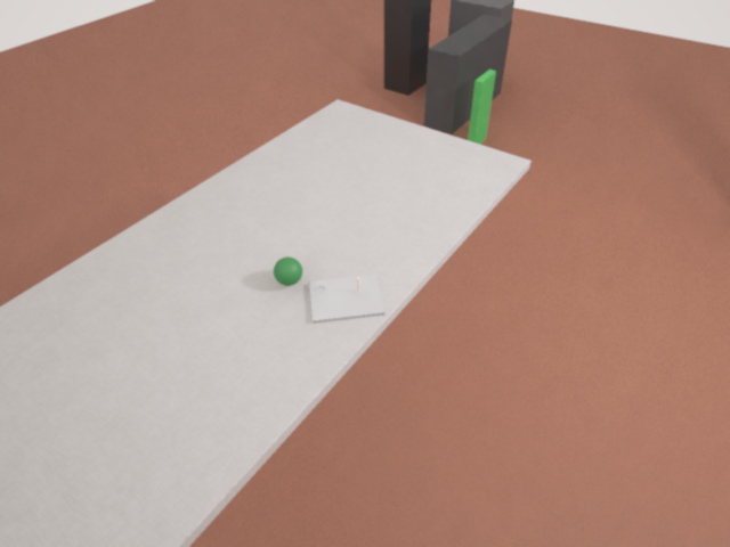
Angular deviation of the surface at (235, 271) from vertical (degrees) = 90
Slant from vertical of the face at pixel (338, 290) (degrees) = 90
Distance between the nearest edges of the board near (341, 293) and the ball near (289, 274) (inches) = 0.8
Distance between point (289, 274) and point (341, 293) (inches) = 4.9
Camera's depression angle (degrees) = 44
